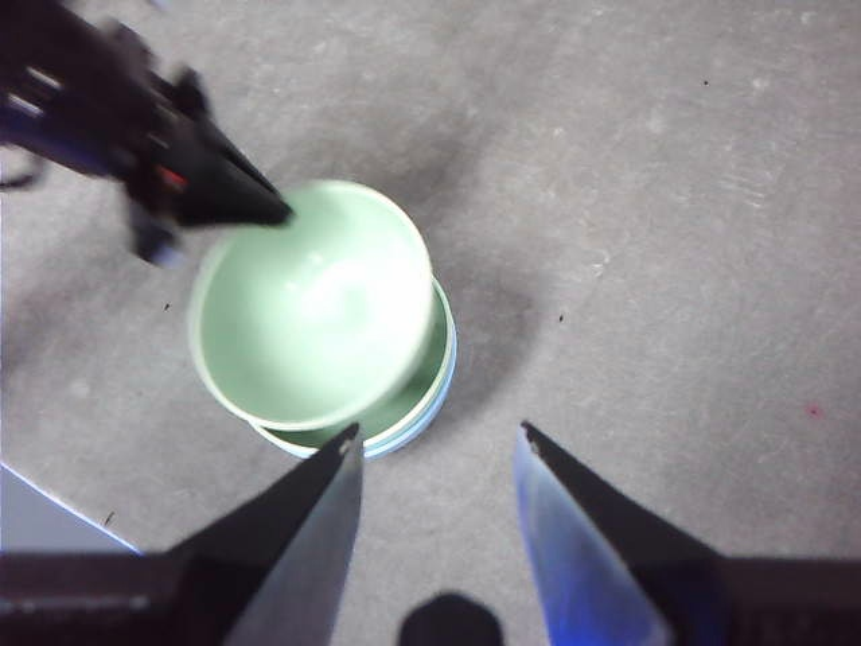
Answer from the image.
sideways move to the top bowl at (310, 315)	8 cm to the left
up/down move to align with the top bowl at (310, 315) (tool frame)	5 cm down
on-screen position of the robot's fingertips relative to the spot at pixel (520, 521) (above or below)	above
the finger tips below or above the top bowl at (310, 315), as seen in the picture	below
